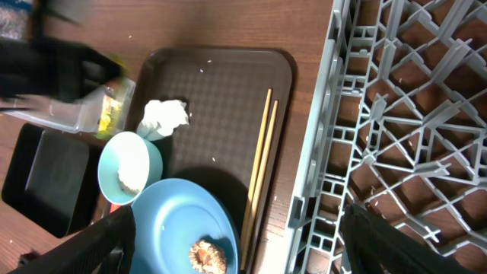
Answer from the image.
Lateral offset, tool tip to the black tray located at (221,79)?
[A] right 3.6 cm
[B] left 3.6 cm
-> [B] left 3.6 cm
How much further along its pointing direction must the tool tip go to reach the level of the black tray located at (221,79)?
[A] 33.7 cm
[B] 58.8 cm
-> [A] 33.7 cm
